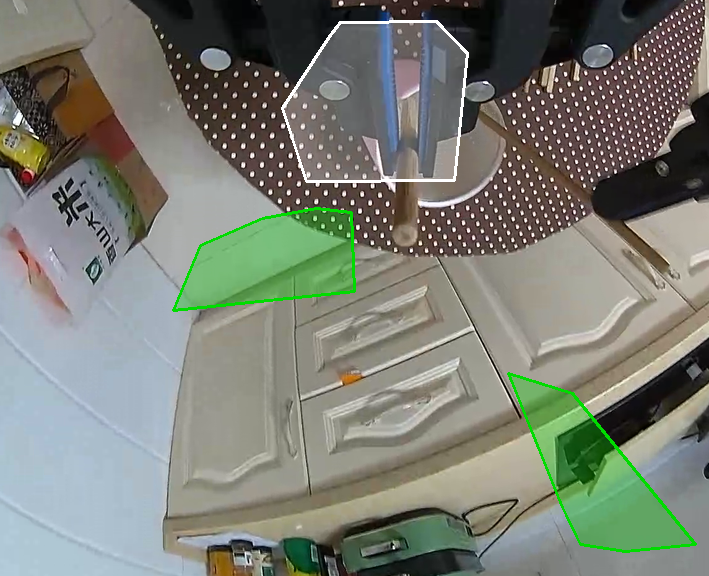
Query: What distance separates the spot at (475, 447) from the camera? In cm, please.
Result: That's 55.6 cm.
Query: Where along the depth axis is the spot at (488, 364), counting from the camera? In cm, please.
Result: The depth is 65.6 cm.
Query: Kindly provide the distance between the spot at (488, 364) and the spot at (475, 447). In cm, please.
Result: The distance is about 16.4 cm.
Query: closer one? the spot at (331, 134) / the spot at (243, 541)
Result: The spot at (331, 134) is in front.
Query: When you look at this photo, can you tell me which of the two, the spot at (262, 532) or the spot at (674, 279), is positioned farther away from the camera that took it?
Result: The spot at (262, 532) is deeper.
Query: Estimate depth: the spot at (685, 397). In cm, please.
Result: That's 53.1 cm.
